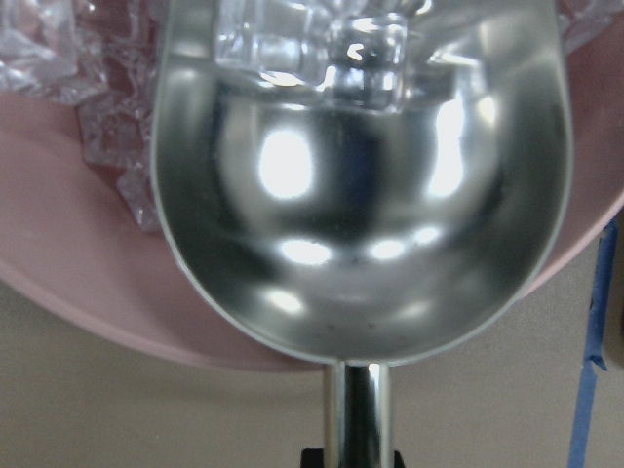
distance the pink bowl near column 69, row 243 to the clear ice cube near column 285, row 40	79 mm
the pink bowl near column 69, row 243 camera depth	121 mm
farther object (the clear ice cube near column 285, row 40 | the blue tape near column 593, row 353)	the blue tape
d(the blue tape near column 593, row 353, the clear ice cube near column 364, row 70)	207 mm
